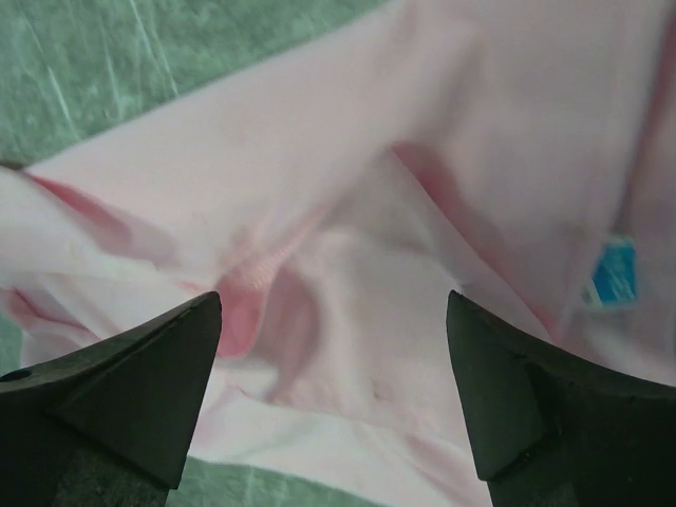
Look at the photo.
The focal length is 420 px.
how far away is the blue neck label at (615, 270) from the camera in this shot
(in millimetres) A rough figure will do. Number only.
133
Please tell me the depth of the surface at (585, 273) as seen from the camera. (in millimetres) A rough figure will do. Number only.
138
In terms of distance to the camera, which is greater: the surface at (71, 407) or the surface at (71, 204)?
surface at (71, 204)
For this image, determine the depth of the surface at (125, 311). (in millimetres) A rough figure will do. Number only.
318
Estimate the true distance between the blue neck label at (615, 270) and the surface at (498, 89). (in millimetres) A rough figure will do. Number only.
70
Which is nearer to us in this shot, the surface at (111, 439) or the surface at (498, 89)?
surface at (111, 439)
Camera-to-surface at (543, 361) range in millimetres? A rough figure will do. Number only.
85
